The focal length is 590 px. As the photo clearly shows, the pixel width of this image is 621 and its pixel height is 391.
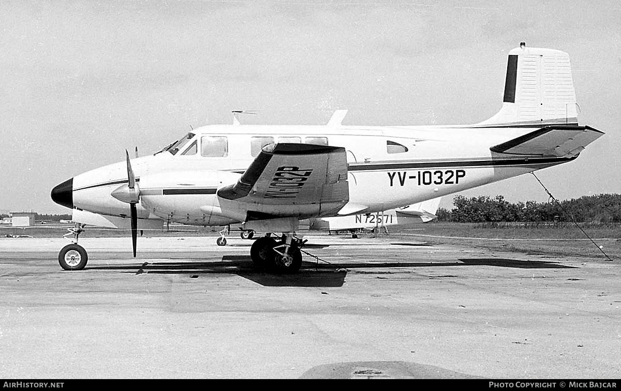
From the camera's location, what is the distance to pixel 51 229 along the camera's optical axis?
187 feet

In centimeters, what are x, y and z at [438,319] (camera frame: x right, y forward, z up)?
(170, 786, -165)

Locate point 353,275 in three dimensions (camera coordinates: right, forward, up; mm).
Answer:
(1006, 13758, -1873)

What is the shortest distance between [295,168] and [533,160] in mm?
7416

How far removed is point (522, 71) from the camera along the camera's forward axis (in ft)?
52.7

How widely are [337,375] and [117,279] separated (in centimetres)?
864

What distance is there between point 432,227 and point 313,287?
1931 inches

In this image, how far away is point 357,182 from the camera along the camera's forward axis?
49.1 ft

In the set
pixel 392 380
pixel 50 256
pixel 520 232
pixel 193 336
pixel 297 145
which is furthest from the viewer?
pixel 520 232

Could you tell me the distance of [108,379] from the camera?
477 cm

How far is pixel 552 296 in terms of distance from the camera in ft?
33.6

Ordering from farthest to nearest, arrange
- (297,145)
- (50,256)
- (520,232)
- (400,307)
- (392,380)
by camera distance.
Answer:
(520,232) → (50,256) → (297,145) → (400,307) → (392,380)

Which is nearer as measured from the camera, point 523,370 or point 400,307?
point 523,370

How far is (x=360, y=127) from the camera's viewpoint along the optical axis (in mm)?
15359

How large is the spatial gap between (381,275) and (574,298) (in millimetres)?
4843

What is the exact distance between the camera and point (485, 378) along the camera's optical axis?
501cm

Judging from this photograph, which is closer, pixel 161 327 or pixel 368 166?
pixel 161 327

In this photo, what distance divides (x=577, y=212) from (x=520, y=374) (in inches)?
1877

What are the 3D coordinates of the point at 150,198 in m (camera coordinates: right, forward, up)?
(-3.51, 12.98, -0.07)

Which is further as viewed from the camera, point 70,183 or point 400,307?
point 70,183

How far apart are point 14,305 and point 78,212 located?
579cm

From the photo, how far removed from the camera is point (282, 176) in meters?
11.9

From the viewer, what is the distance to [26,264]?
16.8m
